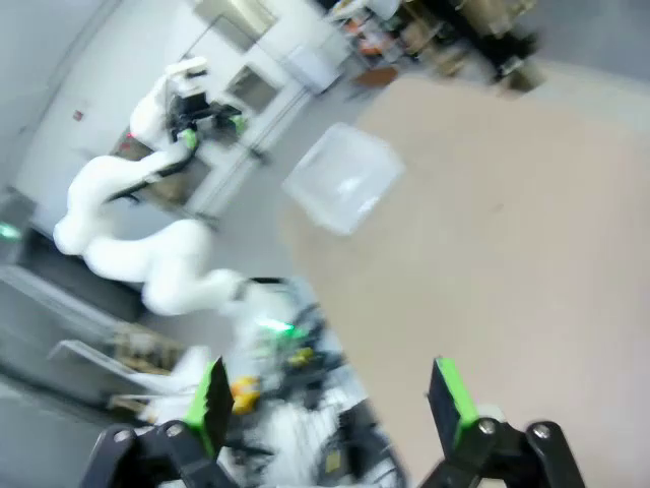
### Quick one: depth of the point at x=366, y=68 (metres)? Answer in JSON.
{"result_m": 3.302}

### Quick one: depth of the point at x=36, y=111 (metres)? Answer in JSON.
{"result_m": 2.707}

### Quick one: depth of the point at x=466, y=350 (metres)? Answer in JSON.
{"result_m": 0.462}

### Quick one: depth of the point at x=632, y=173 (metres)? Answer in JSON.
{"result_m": 0.377}

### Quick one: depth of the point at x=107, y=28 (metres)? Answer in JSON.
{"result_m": 2.757}

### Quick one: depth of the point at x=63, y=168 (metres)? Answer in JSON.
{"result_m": 3.264}

